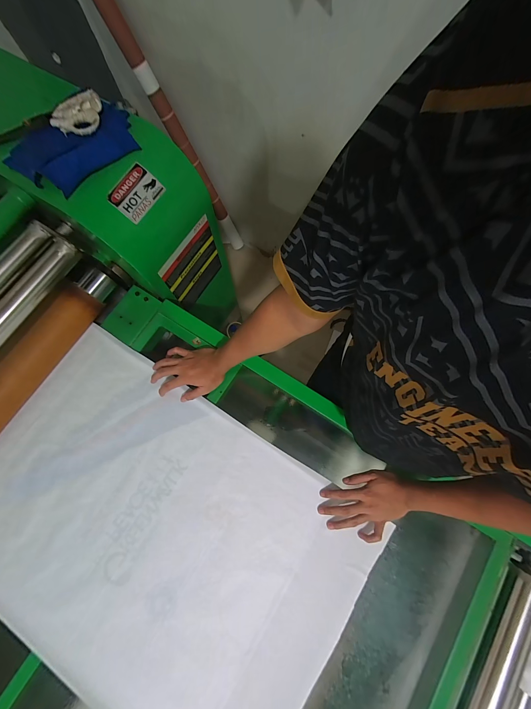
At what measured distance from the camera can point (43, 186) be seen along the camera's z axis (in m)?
0.508

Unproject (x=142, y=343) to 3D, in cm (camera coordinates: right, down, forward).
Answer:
(-32.7, -2.9, 69.8)

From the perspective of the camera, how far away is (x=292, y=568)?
559 millimetres

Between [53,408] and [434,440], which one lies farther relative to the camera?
[53,408]

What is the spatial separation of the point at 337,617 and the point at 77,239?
984 mm

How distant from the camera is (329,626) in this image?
0.532 m

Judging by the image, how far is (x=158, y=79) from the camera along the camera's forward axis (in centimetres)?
91.1

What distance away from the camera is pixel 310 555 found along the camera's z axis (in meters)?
0.565

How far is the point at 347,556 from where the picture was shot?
0.563m

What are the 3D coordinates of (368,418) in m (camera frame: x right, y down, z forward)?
(0.154, 0.097, 0.396)

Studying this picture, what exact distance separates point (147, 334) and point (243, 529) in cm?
53.0

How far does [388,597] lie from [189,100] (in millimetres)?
1554

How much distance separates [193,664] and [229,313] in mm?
1116

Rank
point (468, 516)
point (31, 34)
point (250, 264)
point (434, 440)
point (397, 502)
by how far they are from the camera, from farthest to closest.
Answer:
point (250, 264) > point (31, 34) > point (397, 502) > point (468, 516) > point (434, 440)

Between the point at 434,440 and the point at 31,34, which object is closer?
the point at 434,440

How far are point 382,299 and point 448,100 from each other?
0.442ft

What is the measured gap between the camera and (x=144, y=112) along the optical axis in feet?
3.528

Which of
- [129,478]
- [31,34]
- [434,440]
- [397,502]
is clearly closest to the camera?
[434,440]

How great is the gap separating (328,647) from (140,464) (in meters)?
0.544

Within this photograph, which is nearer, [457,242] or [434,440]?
[457,242]

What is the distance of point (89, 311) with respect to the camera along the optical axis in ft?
2.139

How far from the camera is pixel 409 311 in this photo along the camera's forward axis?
0.219 metres

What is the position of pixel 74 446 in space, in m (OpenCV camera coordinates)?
(-0.454, 0.221, 0.621)
